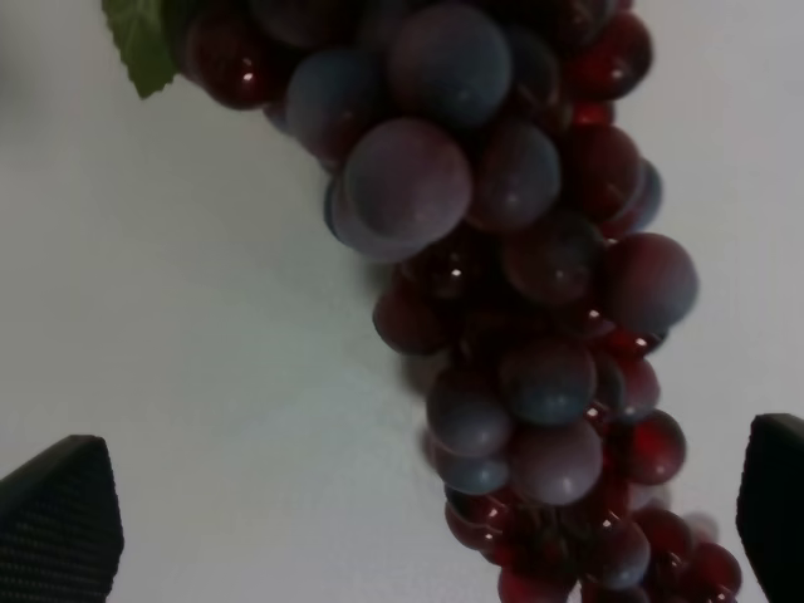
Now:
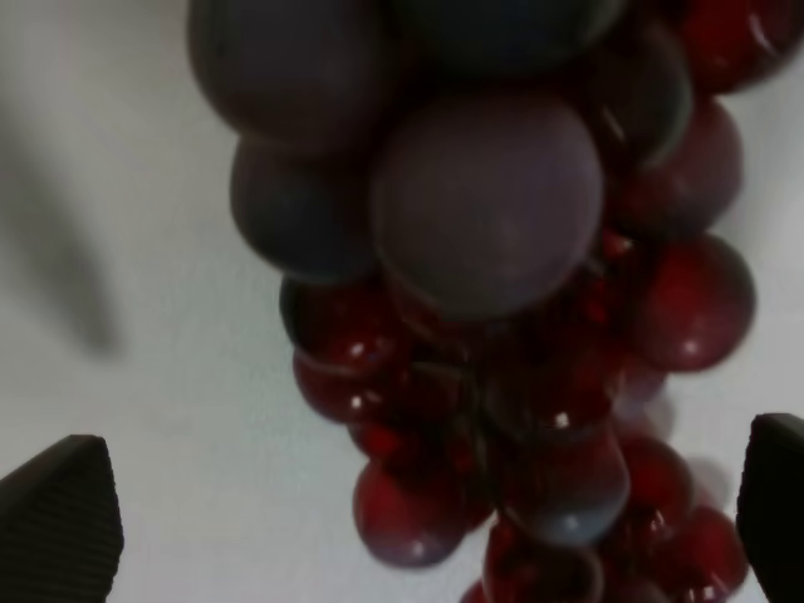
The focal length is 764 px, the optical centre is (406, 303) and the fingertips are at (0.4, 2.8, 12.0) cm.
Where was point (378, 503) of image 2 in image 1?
[512, 589]
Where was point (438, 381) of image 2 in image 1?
[530, 513]
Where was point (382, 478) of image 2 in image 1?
[511, 576]
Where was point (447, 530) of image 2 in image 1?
[556, 596]
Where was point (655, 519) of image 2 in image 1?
[673, 559]
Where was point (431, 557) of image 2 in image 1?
out of view
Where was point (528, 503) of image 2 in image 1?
[598, 571]
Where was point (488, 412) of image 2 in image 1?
[564, 524]
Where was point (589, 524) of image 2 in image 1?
[635, 573]
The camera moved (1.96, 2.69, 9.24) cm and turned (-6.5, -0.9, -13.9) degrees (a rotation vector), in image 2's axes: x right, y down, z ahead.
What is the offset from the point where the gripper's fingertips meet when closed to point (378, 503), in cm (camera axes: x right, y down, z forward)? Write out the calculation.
Same point in image 1: (512, 589)
Lens distortion: small
Without the rotation = (512, 589) rotated by (6.5, 0.9, 13.9) degrees = (461, 513)
Parallax in x = 461 - 378 = 83 px
Pixels from centre = 461 - 406 = 55 px
Depth = (focal length · move right - pixels from centre · move ahead) / parallax = (764 · 1.96 - 55 · 9.24) / 83 = (1497.44 - 508.2) / 83 = 989.24 / 83 = 11.9 cm
Right of the camera = (x - centre x) · depth / focal length = (378 - 406) · 11.9 / 764 = -0.4 cm
Down from the camera = (y - centre y) · depth / focal length = (503 - 303) · 11.9 / 764 = 3.1 cm
Offset = (right, down, depth) - fingertips = (-0.4, 3.1, 11.9) - (0.4, 2.8, 12.0) = (-0.8, 0.3, -0.1) cm
Between the fingers? yes
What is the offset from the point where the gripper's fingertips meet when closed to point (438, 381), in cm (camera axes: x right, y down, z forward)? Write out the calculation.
Same point in image 1: (530, 513)
Lens distortion: small
Without the rotation = (530, 513) rotated by (6.5, 0.9, 13.9) degrees = (496, 448)
Parallax in y = 448 - 381 = 67 px
Pixels from centre = 448 - 303 = 145 px
Depth = (focal length · move down - pixels from centre · move ahead) / parallax = (764 · 2.69 - 145 · 9.24) / 67 = (2055.16 - 1339.8) / 67 = 715.36 / 67 = 10.7 cm
Right of the camera = (x - centre x) · depth / focal length = (438 - 406) · 10.7 / 764 = 0.4 cm
Down from the camera = (y - centre y) · depth / focal length = (381 - 303) · 10.7 / 764 = 1.1 cm
Offset = (right, down, depth) - fingertips = (0.4, 1.1, 10.7) - (0.4, 2.8, 12.0) = (0.0, -1.7, -1.3) cm
Between the fingers? no
